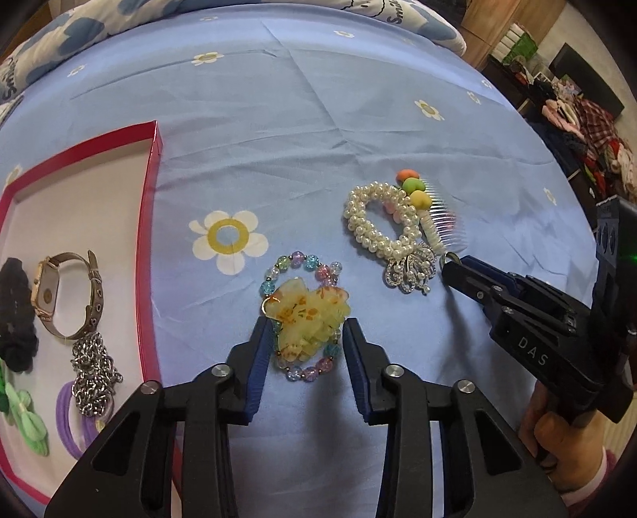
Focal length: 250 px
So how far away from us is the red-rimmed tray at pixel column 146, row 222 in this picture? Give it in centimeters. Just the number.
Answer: 12.8
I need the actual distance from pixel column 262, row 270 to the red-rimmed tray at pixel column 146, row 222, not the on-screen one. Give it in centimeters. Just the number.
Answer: 8.1
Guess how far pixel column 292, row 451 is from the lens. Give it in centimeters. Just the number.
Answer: 10.3
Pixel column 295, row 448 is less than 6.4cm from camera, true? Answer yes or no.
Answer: No.
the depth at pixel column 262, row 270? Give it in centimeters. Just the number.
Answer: 14.3
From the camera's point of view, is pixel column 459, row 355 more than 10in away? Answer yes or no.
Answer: No.
